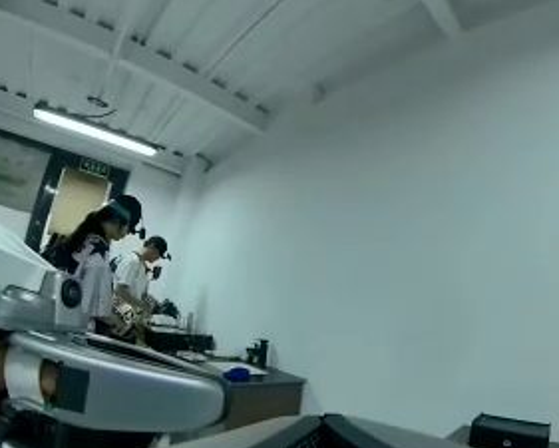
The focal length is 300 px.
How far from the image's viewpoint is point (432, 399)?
0.975m

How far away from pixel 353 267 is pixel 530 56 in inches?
54.53

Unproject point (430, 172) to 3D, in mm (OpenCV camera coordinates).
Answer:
(712, -266, 1332)

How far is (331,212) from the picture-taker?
1.797 meters

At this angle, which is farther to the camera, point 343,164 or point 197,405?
point 343,164

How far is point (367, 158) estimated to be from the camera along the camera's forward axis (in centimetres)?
169.8

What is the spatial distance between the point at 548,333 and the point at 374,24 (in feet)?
6.374

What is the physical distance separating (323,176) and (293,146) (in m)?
0.528

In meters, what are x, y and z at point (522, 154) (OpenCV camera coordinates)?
(0.974, -0.325, 1.001)

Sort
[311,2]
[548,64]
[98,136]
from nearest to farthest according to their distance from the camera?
[548,64]
[311,2]
[98,136]

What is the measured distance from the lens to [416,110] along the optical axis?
151.5cm

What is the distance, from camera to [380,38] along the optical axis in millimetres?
1812

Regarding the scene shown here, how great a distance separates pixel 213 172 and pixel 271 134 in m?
1.119

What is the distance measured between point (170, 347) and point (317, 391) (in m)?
1.363

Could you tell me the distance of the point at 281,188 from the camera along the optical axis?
2313 millimetres

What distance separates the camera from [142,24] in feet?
6.575

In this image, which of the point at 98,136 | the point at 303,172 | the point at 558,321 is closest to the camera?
the point at 558,321

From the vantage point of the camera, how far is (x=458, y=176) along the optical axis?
120.7cm

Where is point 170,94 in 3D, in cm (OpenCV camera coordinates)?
(-105.9, -124.7, 283.4)

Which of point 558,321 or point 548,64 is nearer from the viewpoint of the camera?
point 558,321

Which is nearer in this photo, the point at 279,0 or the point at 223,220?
the point at 279,0

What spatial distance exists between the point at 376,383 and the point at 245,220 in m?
1.760

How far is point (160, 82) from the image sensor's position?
2.364 m
